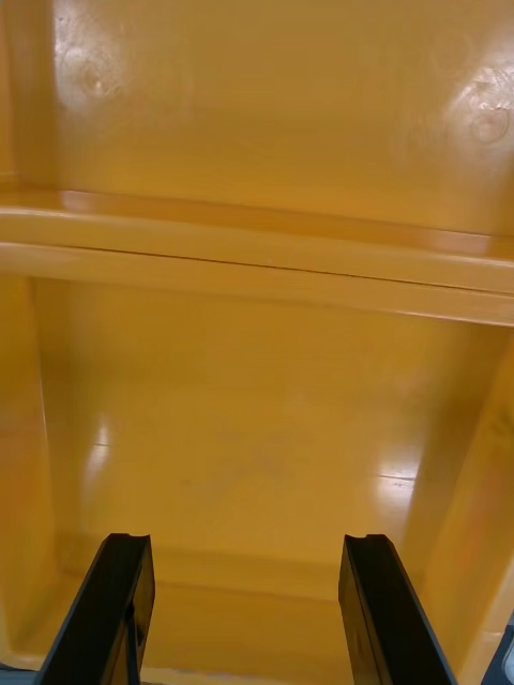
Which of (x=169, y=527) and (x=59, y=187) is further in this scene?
(x=169, y=527)

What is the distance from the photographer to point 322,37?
20.9 centimetres

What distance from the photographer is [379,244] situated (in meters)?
0.186

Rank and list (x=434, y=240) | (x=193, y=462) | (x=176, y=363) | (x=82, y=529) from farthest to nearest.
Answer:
(x=82, y=529), (x=193, y=462), (x=176, y=363), (x=434, y=240)

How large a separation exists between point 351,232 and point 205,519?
0.789 feet

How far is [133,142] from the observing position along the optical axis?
23.0cm

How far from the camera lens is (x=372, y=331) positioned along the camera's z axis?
0.265 m

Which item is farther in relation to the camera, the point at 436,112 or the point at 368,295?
the point at 436,112

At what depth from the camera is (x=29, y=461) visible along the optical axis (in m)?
0.287

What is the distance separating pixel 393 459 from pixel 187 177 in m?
0.232

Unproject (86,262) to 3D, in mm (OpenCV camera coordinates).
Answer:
(-73, -36, 191)

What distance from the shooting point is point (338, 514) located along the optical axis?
1.050 ft

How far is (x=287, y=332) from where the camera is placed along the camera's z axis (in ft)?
0.877

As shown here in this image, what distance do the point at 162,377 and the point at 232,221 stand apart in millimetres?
125

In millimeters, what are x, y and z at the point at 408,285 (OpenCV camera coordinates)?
(72, -26, 189)

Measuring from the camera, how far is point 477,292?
0.189 meters

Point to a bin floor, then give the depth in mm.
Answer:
(258, 429), 295 mm
